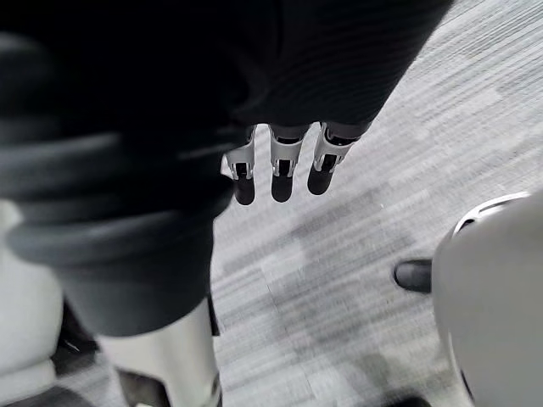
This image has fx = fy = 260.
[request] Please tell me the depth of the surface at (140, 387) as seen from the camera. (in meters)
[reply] 0.064 meters
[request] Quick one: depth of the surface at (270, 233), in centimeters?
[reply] 61.5 centimeters
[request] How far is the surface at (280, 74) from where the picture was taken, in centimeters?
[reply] 5.3 centimeters
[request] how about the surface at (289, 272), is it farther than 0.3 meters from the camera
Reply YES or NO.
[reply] YES
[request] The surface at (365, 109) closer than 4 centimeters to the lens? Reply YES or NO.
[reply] NO
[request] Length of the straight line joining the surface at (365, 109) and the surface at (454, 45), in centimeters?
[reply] 71.8 centimeters
